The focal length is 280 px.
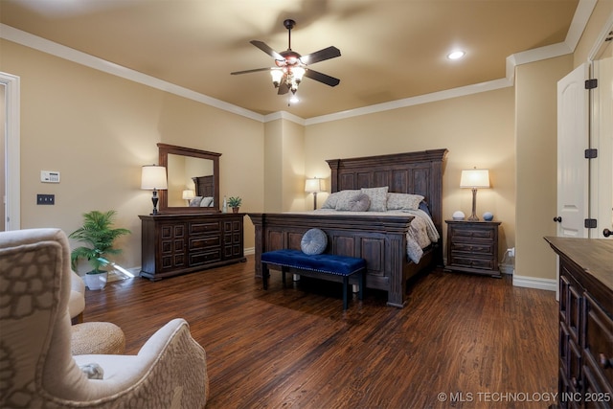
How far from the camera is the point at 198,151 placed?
4.73m

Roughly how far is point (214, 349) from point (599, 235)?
3.14 metres

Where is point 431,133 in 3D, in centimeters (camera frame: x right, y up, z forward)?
(211, 119, 480)

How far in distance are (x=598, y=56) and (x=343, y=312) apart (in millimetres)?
3139

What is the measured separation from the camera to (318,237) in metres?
3.20

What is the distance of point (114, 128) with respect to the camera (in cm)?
382

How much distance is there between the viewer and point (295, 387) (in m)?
1.61

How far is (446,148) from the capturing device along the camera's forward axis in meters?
4.55

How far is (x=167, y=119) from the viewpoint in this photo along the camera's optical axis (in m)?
4.38

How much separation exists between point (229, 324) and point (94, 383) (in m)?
1.87

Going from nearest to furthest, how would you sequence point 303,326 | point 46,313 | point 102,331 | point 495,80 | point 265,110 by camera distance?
point 46,313
point 102,331
point 303,326
point 495,80
point 265,110

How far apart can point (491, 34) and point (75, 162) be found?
197 inches

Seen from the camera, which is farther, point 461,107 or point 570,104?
point 461,107

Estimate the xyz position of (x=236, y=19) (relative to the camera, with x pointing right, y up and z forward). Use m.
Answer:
(-0.69, 1.82, 2.80)

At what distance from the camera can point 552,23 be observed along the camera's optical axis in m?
2.87

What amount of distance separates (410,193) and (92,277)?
15.2 ft

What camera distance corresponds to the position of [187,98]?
4629mm

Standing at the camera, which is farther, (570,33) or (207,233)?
(207,233)

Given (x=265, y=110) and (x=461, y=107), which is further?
(x=265, y=110)

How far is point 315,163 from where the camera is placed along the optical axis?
20.3 ft

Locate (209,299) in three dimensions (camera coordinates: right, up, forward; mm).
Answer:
(-1044, -1018, 3057)

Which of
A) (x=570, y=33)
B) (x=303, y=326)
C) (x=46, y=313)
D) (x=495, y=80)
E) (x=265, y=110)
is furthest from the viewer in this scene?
(x=265, y=110)

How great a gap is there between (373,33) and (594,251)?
111 inches
